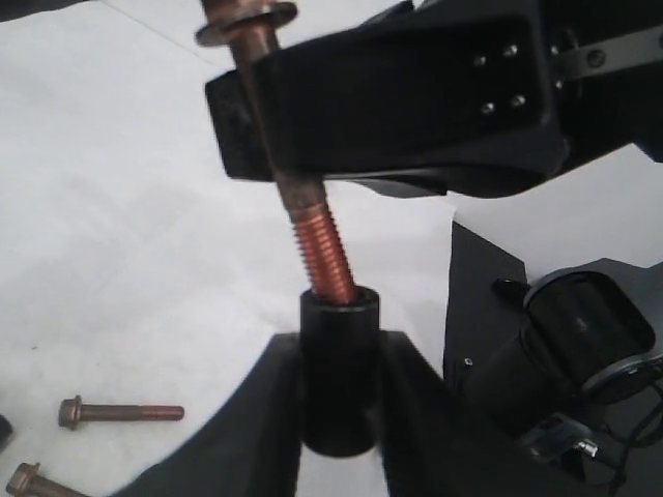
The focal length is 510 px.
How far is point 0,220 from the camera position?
368 mm

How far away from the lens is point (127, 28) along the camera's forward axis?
637 mm

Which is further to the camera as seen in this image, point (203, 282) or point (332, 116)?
point (203, 282)

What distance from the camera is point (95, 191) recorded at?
429 millimetres

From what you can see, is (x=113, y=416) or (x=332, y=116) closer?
(x=332, y=116)

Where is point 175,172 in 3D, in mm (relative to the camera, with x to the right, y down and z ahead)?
(-151, -52, 493)

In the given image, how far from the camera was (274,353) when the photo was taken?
10.3cm

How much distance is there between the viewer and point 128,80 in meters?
0.562

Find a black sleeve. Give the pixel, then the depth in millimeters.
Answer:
(339,388), 104 millimeters

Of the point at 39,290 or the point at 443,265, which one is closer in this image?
the point at 39,290

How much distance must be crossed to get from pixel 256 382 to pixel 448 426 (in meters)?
0.034

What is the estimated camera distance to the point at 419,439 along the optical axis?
0.074 metres

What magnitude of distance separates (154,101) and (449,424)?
0.548 m

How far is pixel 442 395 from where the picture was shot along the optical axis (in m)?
0.087

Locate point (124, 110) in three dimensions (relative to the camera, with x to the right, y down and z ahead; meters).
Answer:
(-0.210, -0.118, 0.522)

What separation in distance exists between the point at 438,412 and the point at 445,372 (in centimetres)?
38.0

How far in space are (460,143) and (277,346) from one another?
0.182 feet

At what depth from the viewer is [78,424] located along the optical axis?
0.991ft

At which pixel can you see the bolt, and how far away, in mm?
(317, 243), 106 mm
